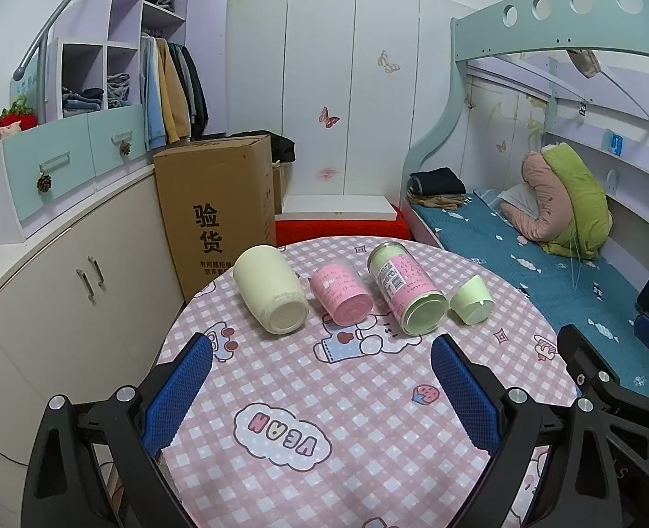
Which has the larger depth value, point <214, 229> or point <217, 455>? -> Point <214, 229>.
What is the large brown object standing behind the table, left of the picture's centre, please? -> A cardboard box
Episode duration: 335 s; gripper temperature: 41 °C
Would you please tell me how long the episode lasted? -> The episode lasted 335 s.
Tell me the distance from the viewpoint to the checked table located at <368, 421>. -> 0.243 metres.
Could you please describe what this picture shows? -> Two black gripper arms with blue pads face a round table with a pink checked cover holding four cups and cans, in a room with a bed, cabinets, hanging clothes and a cardboard box.
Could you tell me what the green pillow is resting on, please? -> The bed
